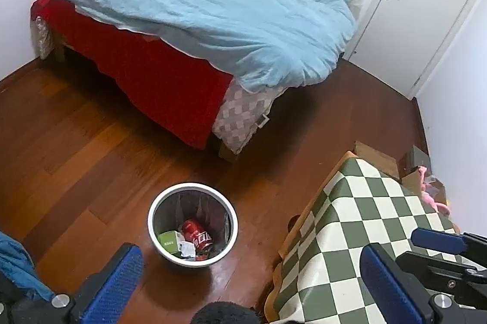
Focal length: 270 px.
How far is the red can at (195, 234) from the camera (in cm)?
86.7
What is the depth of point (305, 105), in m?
1.72
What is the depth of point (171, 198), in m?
0.74
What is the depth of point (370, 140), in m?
1.71
